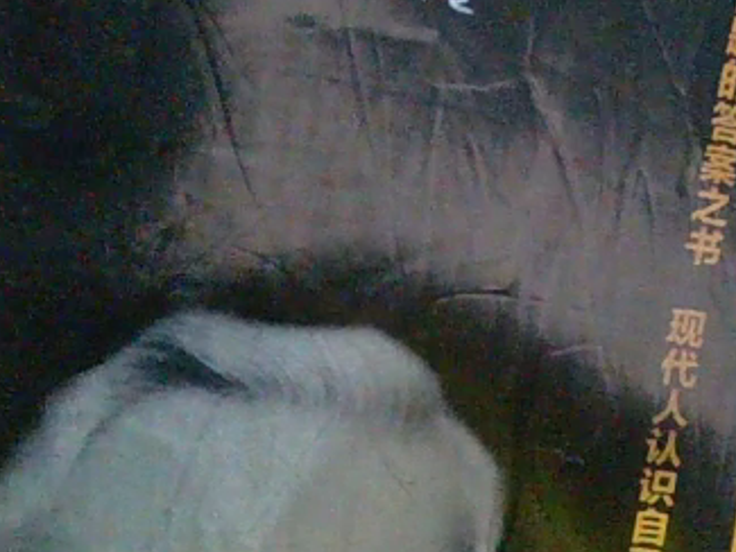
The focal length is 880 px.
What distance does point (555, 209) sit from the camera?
91 millimetres

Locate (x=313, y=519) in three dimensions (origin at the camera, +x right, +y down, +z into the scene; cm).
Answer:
(-0.6, 2.6, 9.4)

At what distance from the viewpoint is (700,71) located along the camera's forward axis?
0.300ft

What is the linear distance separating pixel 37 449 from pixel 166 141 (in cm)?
3.1

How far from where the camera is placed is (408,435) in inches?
3.75

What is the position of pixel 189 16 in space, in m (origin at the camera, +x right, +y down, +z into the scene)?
(-0.016, -0.023, 0.083)

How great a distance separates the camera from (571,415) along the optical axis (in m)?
0.097

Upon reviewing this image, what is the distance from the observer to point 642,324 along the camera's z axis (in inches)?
3.76

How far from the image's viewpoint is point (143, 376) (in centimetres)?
8.9

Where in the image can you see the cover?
[517,211]

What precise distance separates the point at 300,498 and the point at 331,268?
0.081 feet

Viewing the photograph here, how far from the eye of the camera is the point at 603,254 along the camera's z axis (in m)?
0.093

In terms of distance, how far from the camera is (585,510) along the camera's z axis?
0.327ft
